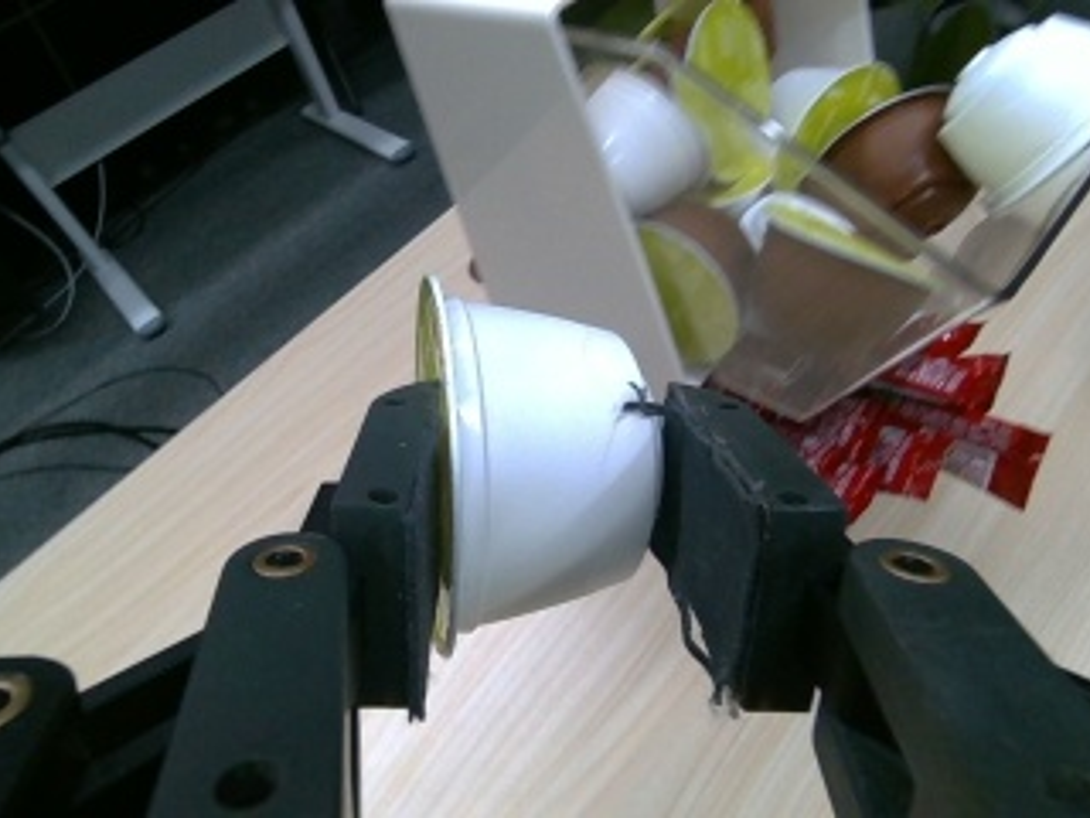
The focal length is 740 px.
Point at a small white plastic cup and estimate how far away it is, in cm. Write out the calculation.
Position in the image: (642, 127)
Edges: (613, 72), (675, 197)
Apparent size = sqrt((675 - 613)**2 + (197 - 72)**2) = 140 px
Physical size ~ 3.8 cm
Distance = focal length * physical size / apparent size = 740 * 3.8 / 140 = 20.1 cm
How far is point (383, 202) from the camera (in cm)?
181.4
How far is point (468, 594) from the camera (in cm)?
9.4
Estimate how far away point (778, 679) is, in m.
0.079
